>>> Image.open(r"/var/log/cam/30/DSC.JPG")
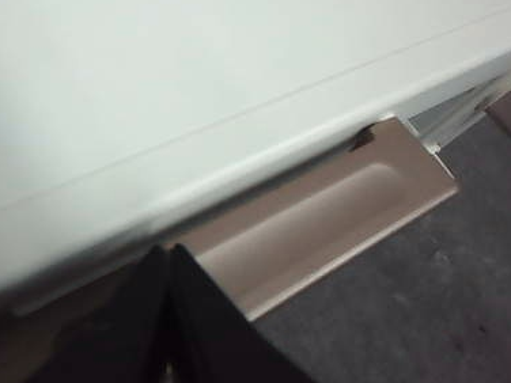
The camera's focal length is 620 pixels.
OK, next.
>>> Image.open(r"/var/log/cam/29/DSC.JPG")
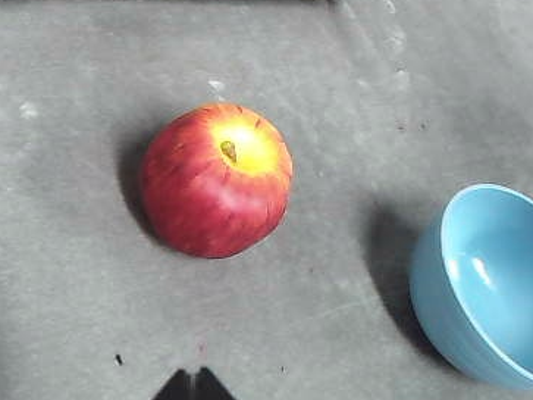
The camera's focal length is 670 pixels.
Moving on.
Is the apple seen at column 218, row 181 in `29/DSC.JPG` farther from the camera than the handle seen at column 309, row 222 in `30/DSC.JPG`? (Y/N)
Y
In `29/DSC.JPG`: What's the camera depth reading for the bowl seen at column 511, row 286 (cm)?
42.5 cm
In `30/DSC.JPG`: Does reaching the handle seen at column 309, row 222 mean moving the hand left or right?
Right
